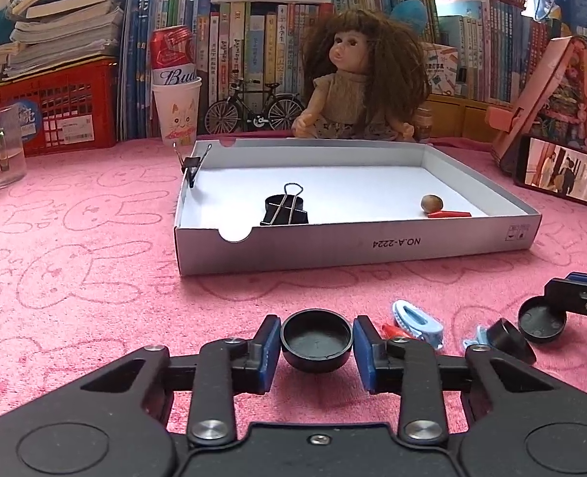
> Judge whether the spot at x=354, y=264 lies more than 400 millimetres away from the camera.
no
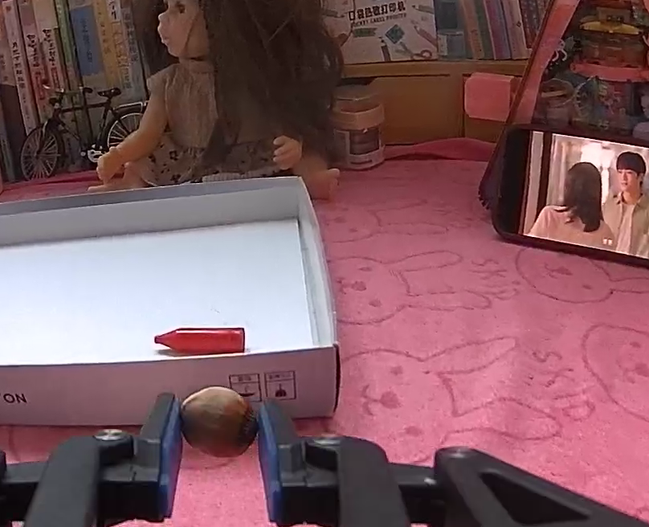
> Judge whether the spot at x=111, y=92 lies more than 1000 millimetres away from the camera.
no
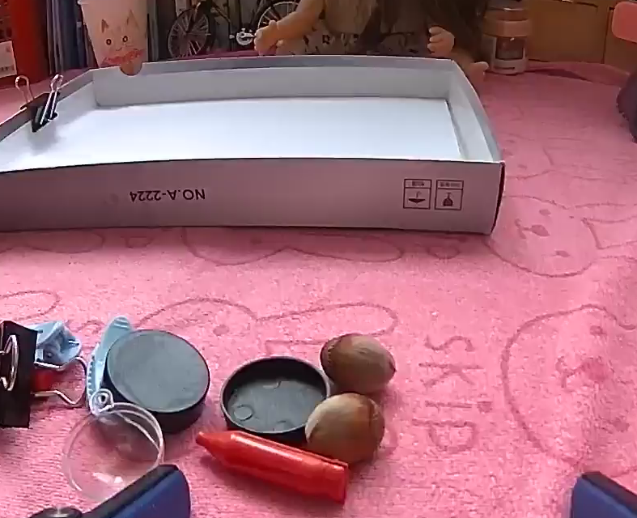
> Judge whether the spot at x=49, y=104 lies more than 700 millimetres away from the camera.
no
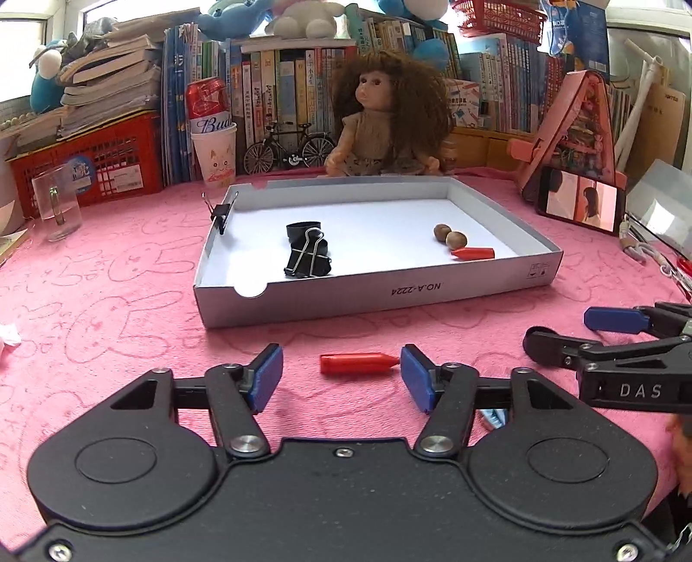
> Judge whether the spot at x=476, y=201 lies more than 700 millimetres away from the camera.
no
